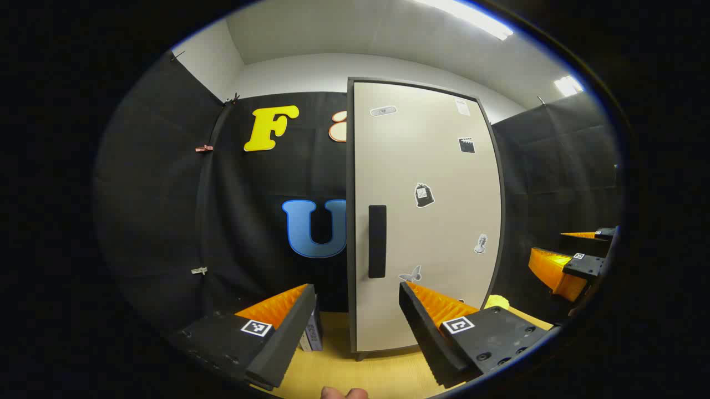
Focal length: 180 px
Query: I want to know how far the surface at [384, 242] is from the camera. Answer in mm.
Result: 314 millimeters
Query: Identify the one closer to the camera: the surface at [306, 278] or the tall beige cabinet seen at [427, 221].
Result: the tall beige cabinet seen at [427, 221]
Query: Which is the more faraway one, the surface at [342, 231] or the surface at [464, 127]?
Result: the surface at [342, 231]
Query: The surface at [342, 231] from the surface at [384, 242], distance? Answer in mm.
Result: 472 millimeters
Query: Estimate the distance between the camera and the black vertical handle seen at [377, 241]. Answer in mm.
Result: 314 millimeters
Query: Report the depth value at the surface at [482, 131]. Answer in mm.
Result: 356 millimeters
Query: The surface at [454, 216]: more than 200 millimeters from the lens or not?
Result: yes
